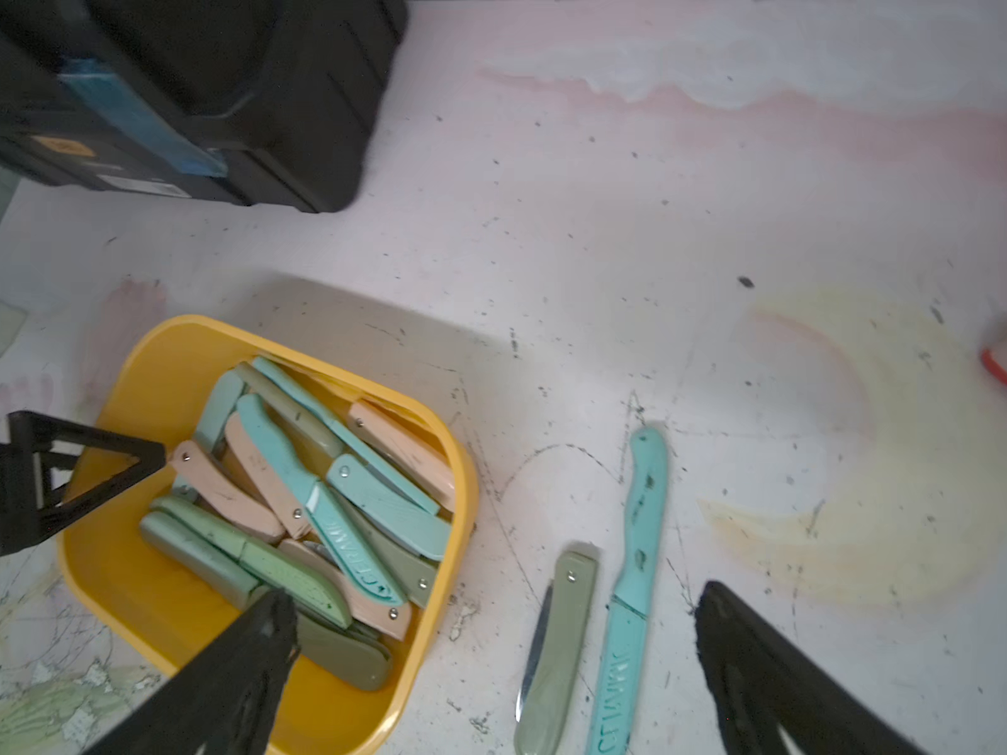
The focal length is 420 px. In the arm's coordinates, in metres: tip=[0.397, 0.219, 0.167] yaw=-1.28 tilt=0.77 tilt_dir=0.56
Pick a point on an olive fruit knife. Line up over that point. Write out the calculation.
Olive fruit knife: pixel (564, 621)
Spot straight below the gripper: (558, 544)
Error right in the image: about 0.003 m
Error up in the image: about -0.035 m
Image right, in the arm's axes = (cos(yaw), sin(yaw)) = (cos(-1.28), sin(-1.28)) = (0.287, -0.958)
Image up, in the arm's axes = (-sin(yaw), cos(yaw)) = (0.958, 0.287)
Move = error right * image right + error up * image up = 0.003 * (0.287, -0.958) + (-0.035) * (0.958, 0.287) = (-0.033, -0.013) m
Target = tip + move = (0.397, 0.219) + (-0.033, -0.013) = (0.364, 0.206) m
Length of the move = sqrt((-0.033)^2 + (-0.013)^2) = 0.035 m
Already lined up (within 0.02 m)? 0.035 >= 0.02, so no
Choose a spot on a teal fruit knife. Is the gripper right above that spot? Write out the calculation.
Teal fruit knife: pixel (640, 555)
Spot straight below the gripper: (558, 544)
Error right in the image: about 0.044 m
Error up in the image: about -0.004 m
Image right, in the arm's axes = (cos(yaw), sin(yaw)) = (cos(-1.28), sin(-1.28)) = (0.287, -0.958)
Image up, in the arm's axes = (-sin(yaw), cos(yaw)) = (0.958, 0.287)
Move = error right * image right + error up * image up = 0.044 * (0.287, -0.958) + (-0.004) * (0.958, 0.287) = (0.009, -0.043) m
Target = tip + move = (0.397, 0.219) + (0.009, -0.043) = (0.406, 0.176) m
Length of the move = sqrt(0.009^2 + (-0.043)^2) = 0.044 m
Lined up (within 0.02 m)? 0.044 >= 0.02, so no
